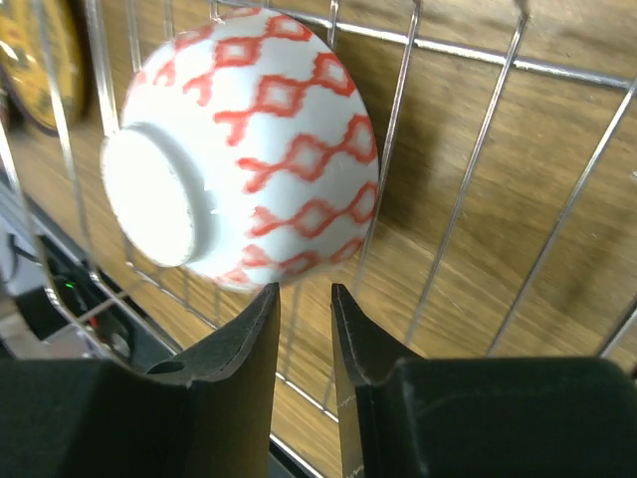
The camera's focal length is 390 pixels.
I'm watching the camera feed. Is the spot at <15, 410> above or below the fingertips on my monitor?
The spot at <15, 410> appears below the fingertips in the photo.
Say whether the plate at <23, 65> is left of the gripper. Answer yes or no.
yes
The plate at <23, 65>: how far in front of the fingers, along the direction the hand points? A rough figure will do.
In the pointing direction, the distance still to close between the jaws and the plate at <23, 65> is 25 centimeters.
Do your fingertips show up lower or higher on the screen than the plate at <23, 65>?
In the photo, the fingertips appear lower than the plate at <23, 65>.
